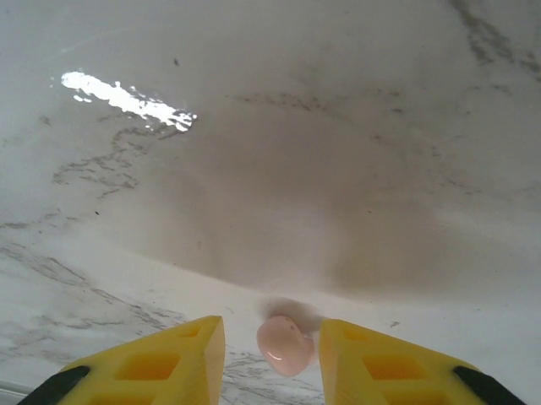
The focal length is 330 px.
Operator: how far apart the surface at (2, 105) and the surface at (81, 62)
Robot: It's about 0.9 in.
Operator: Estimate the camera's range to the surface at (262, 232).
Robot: Maybe 3.5 in.
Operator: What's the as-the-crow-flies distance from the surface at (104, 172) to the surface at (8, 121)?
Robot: That's roughly 0.9 in.
